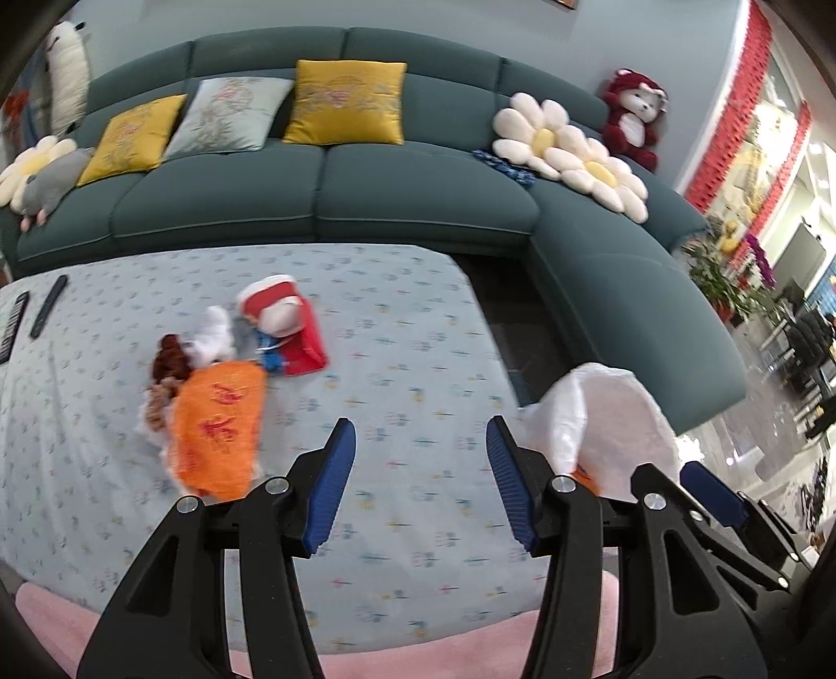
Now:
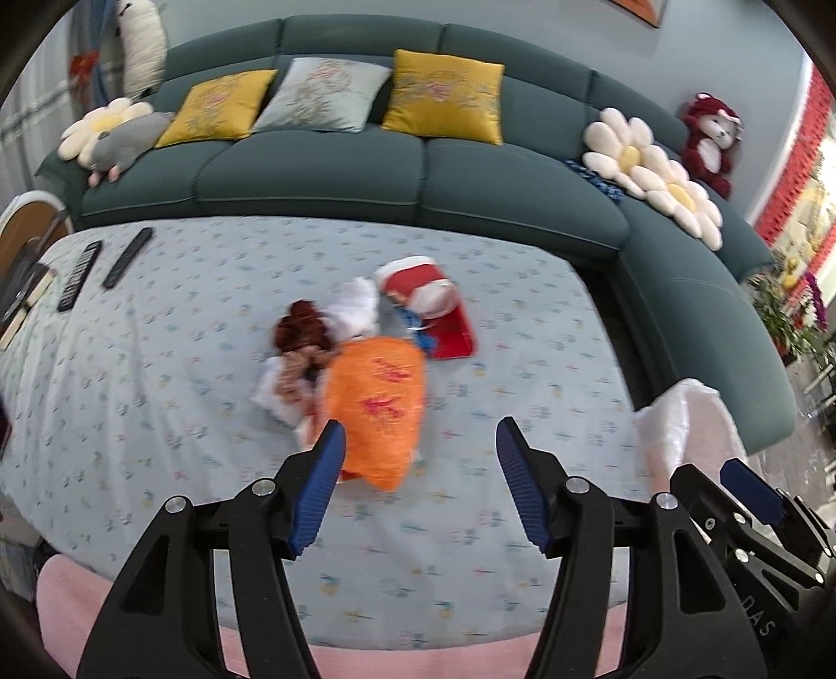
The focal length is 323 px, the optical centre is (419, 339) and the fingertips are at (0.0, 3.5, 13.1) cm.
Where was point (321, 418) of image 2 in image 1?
[173, 441]
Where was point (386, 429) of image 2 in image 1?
[222, 448]
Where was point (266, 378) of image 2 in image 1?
[141, 409]
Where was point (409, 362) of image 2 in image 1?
[246, 384]
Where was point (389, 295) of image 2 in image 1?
[246, 319]
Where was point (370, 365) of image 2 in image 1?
[208, 390]
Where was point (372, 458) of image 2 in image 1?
[214, 476]
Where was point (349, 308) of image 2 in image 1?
[206, 337]
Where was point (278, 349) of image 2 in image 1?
[155, 381]
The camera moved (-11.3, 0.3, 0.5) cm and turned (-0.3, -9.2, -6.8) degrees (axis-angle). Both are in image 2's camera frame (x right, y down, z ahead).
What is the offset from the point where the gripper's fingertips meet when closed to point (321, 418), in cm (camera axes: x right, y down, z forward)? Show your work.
In image 1: (173, 441)
Lens distortion: too large to triangulate
Estimated depth ≈ 23.9 cm
Right of the camera ≈ -7.6 cm
Down from the camera ≈ 6.1 cm
From the fingertips = (right, down, depth) − fingertips = (-7.6, 6.1, 23.9) − (0.0, 3.5, 13.1) = (-7.6, 2.6, 10.8) cm
Between the fingers? no
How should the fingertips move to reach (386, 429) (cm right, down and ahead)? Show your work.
In image 1: (222, 448)
Lens distortion: too large to triangulate
Estimated depth ≈ 24.5 cm
Right of the camera ≈ -2.6 cm
Down from the camera ≈ 7.0 cm
From the fingertips = (right, down, depth) − fingertips = (-2.6, 7.0, 24.5) − (0.0, 3.5, 13.1) = (-2.6, 3.5, 11.4) cm
Between the fingers? no
